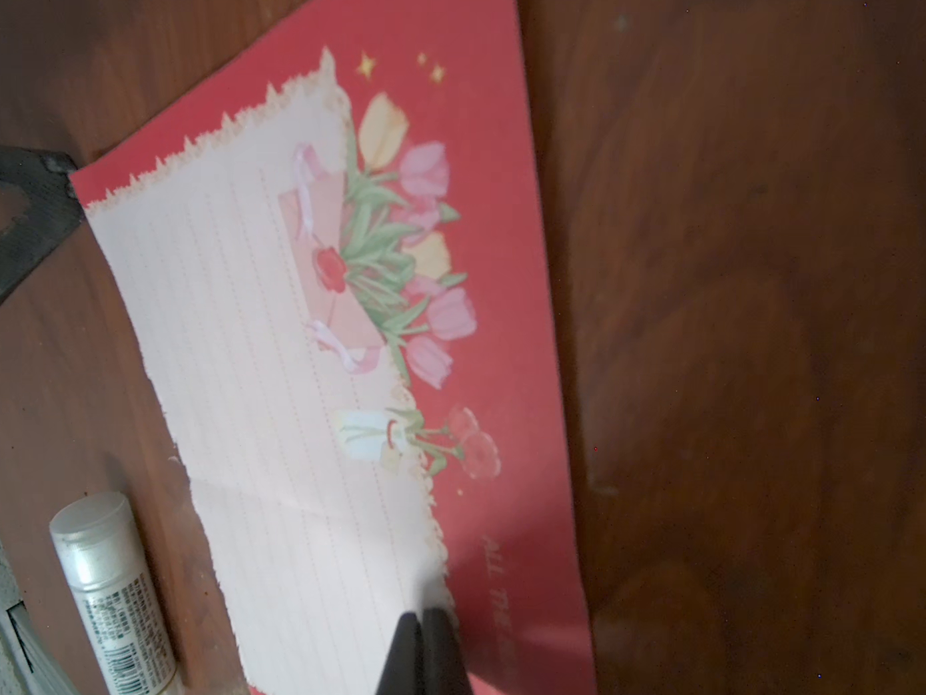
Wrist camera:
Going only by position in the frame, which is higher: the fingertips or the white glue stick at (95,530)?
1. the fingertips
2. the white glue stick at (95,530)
2
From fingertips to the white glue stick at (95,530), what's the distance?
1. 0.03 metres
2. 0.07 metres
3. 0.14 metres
3
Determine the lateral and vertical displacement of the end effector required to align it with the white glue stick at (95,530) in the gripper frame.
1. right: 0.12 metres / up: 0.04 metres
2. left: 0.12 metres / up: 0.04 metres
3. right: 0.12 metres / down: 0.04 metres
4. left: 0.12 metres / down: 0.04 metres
4
